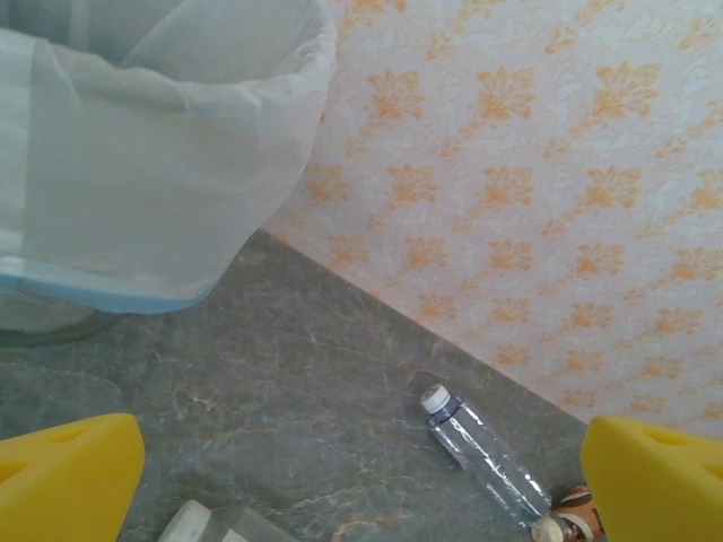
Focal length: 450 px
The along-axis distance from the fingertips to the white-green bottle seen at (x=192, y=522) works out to thirteen centimetres.
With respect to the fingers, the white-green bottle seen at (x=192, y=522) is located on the left.
